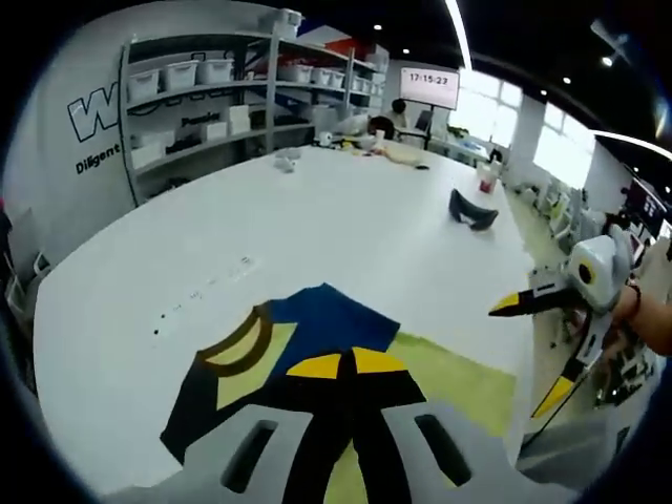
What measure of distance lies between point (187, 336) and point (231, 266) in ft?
0.553

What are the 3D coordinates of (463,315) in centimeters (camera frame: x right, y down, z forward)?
(22.5, 11.7, 35.4)

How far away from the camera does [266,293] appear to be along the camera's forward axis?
0.359m

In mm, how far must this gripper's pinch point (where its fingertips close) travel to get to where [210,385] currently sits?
228

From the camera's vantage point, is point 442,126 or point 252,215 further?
point 442,126

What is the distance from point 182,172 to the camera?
71.96 inches

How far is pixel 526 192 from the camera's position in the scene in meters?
3.790

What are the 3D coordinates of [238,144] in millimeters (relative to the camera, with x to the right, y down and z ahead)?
(-1263, -1330, 2324)

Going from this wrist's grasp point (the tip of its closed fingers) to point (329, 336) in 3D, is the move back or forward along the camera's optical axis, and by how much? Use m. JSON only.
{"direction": "forward", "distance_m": 0.180}

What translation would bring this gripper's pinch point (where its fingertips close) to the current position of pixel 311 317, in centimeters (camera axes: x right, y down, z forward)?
(-4.2, 4.9, 20.1)

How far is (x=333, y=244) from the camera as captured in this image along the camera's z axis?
484 mm

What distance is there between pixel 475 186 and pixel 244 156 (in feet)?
8.363

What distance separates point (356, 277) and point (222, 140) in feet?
6.602

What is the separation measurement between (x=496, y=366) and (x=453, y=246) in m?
0.333

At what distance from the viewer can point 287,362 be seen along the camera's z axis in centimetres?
26.6

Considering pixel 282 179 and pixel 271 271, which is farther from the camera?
pixel 282 179

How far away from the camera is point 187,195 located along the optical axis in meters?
0.626

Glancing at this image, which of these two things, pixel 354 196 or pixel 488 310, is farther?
pixel 354 196

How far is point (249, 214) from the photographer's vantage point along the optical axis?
1.808 ft

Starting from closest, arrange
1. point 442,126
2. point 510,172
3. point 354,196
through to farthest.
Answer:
point 354,196 < point 442,126 < point 510,172

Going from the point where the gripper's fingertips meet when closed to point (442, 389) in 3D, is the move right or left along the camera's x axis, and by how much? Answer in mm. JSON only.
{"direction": "right", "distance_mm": 145}

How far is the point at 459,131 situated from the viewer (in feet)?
9.643

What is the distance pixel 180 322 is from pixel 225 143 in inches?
101.31

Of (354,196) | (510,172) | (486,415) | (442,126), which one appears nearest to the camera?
(486,415)

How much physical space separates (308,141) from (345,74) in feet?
4.325

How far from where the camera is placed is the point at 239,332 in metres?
0.292

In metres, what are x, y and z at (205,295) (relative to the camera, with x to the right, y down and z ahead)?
(-0.238, 0.076, 0.334)
